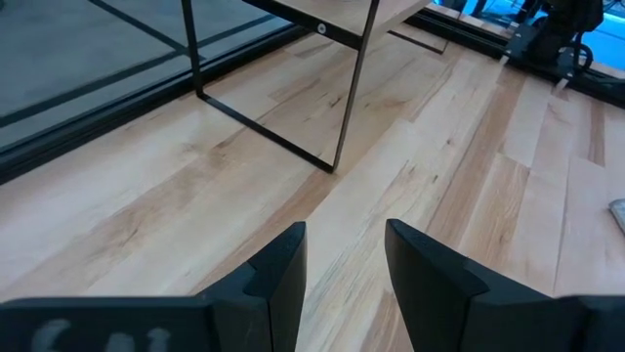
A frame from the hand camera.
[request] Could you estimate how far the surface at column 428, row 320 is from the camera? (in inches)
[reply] Roughly 2.9 inches
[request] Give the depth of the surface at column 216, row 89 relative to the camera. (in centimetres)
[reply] Roughly 41.3 centimetres
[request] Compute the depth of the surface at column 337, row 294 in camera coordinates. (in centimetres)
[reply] Roughly 25.4 centimetres
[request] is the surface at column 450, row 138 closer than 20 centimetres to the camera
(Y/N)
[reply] N
